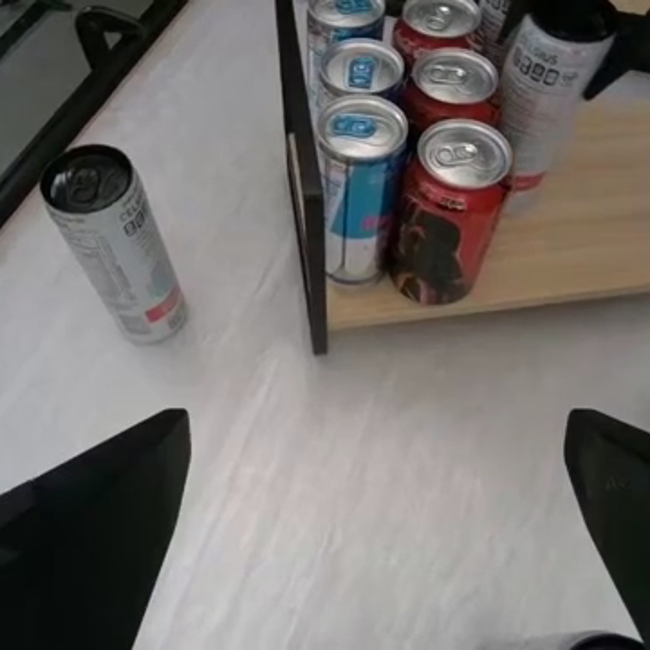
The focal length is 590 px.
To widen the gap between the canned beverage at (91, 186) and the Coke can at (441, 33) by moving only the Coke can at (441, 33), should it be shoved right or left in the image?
Right

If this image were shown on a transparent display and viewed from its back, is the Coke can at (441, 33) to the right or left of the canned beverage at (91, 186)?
Left

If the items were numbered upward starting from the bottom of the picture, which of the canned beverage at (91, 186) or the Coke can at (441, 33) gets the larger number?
The Coke can

